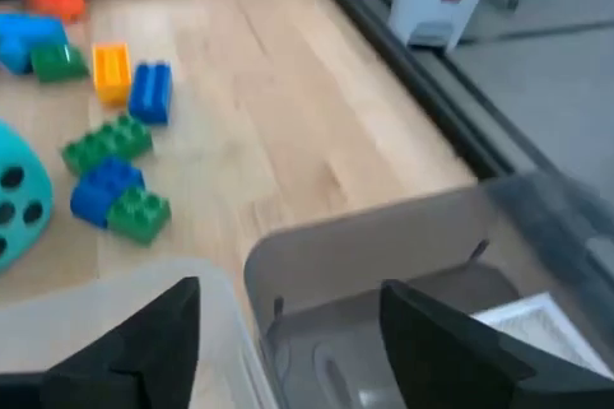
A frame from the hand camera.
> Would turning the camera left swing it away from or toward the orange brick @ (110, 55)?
Toward
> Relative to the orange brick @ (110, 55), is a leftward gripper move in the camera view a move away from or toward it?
Toward
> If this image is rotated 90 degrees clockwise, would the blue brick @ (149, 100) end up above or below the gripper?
Above
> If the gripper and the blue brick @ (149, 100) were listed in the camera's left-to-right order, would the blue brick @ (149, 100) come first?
Yes
